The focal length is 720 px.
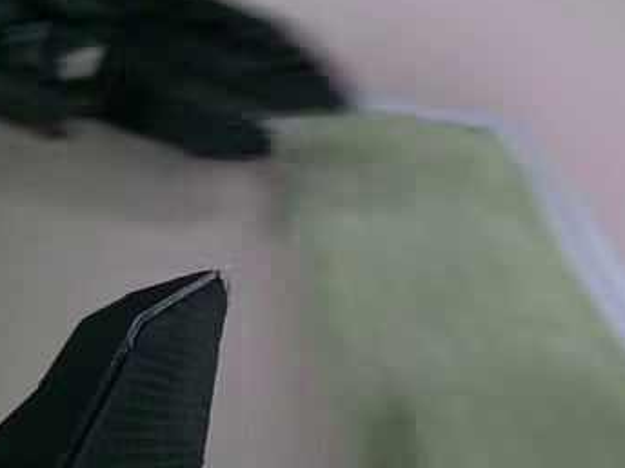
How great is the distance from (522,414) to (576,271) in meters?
0.065

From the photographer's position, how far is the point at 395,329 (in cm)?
21.5

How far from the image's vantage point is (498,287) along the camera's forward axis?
22.8cm

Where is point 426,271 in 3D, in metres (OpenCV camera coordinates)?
(0.037, 0.012, 0.232)

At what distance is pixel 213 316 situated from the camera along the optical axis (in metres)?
0.099

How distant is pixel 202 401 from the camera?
0.094 m

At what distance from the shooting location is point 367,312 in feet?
0.717

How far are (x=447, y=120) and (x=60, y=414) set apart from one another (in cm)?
24.7

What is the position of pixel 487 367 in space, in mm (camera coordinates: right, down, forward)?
(51, 39, 205)

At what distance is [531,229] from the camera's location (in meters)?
0.249

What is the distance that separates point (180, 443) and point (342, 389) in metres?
0.117

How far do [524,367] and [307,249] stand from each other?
79 millimetres

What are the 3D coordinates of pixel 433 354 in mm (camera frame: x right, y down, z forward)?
(36, 36, 208)

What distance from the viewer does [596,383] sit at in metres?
0.200

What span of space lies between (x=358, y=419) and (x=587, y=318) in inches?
3.29

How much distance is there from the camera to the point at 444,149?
0.277 meters

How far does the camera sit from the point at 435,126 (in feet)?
0.941

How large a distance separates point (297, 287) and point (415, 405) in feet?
0.176
